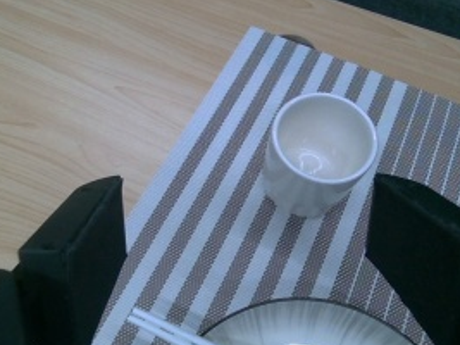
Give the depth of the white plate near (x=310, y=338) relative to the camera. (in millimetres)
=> Approx. 230 millimetres
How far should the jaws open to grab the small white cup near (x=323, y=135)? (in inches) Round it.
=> Approx. 3 inches
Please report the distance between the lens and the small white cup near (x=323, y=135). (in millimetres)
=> Approx. 261 millimetres
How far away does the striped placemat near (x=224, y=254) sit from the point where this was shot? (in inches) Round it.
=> Approx. 10 inches
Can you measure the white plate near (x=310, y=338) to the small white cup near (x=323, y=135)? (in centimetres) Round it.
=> Approx. 13 centimetres
